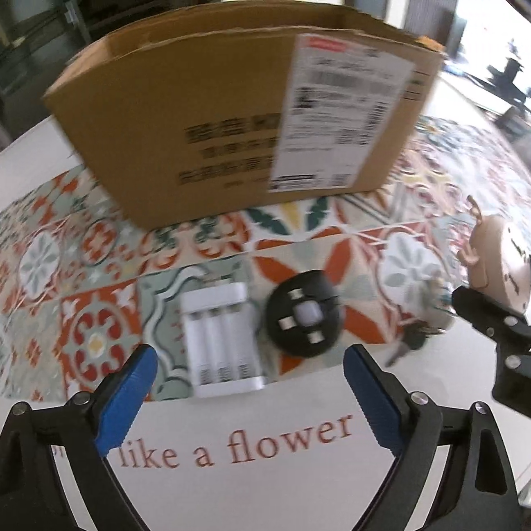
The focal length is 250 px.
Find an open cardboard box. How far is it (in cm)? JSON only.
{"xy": [244, 135], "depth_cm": 13.2}
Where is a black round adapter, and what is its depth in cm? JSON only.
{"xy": [303, 317], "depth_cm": 15.1}
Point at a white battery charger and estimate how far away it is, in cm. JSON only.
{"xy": [221, 337], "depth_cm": 16.9}
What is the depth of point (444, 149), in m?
0.243
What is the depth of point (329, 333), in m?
0.150
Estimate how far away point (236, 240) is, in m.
0.202
